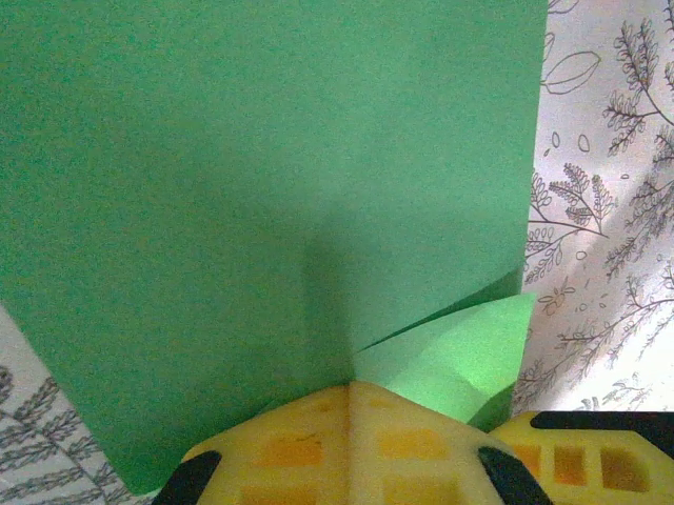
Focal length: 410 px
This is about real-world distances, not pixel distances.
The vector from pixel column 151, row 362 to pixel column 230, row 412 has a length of 20 mm.
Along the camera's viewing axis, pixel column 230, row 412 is 77 mm out.
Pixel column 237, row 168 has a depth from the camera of 62 mm.
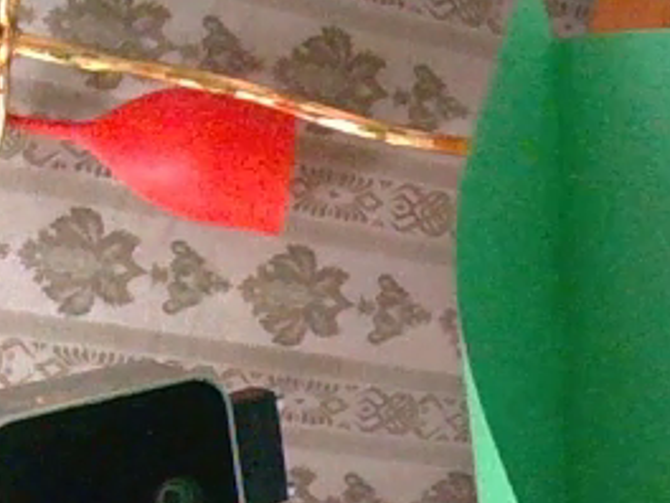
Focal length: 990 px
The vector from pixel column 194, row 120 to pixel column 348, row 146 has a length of 115 mm.
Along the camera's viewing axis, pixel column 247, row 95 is 547 mm out.
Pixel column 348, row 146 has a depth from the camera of 673 mm.
